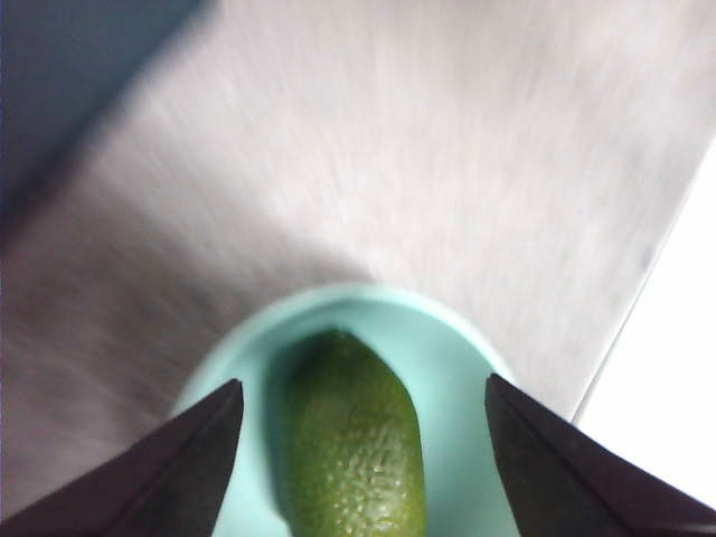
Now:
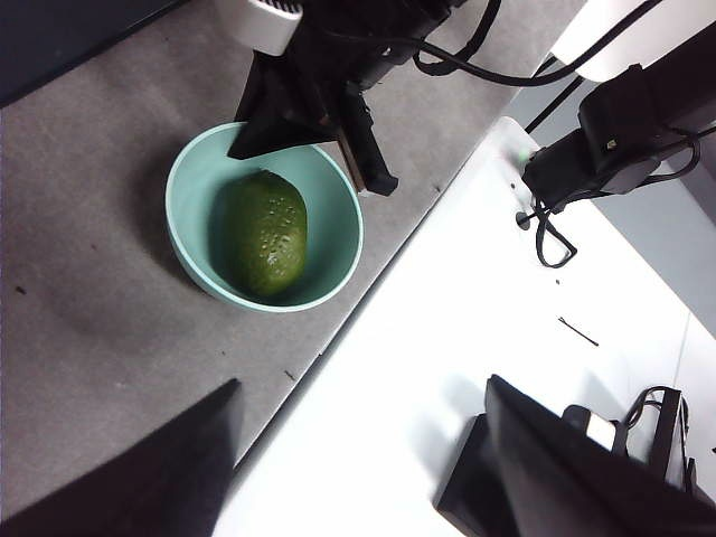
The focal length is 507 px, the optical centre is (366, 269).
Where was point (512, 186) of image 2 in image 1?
out of view
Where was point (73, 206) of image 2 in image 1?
[53, 454]
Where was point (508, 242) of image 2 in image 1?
out of view
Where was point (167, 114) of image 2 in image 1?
[190, 251]
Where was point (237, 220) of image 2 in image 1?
[297, 479]
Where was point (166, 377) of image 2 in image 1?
out of view
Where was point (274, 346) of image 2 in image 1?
out of view
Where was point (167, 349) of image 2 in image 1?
out of view
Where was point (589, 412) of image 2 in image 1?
out of view
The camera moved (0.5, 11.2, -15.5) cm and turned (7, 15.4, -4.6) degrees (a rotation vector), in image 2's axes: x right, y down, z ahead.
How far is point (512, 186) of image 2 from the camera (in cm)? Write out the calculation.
In image 1: out of view, so can't triangulate
Depth by eye ≈ 51.0 cm
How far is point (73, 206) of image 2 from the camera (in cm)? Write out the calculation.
In image 1: (53, 454)
Lens distortion: small
Corrected for the turn = (53, 454) rotated by (-7, -15.4, 4.6) degrees = (-234, 548)
Parallax in y = 548 − 206 = 342 px
Pixels from centre = 548 − 269 = 279 px
Depth = (focal length × move down − pixels from centre × move ahead) ÷ parallax = (507 × 11.2 − 279 × (-15.5)) ÷ 342 = (5678.4 − (-4324.5)) ÷ 342 = 10002.9 ÷ 342 = 29.2 cm
